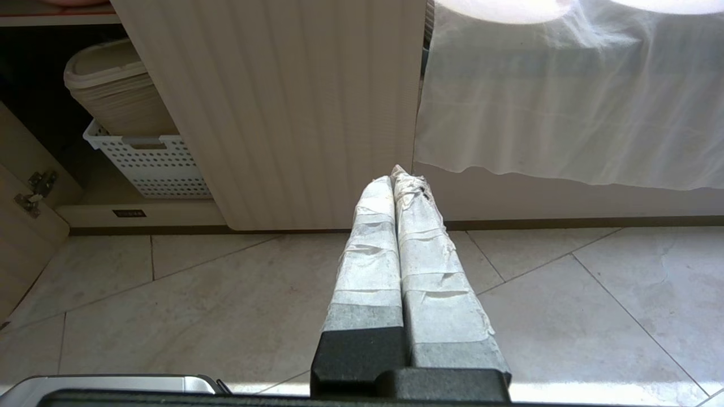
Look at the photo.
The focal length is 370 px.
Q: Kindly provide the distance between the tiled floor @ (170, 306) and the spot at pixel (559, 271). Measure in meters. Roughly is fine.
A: approx. 0.87 m
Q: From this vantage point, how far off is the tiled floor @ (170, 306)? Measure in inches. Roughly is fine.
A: approx. 31 in
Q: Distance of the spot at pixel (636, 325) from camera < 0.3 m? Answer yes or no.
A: no
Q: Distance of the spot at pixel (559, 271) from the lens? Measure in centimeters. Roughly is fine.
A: approx. 80 cm
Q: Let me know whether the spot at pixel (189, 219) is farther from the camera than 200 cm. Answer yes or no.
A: no
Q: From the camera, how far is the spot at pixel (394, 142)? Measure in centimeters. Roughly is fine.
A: approx. 65 cm
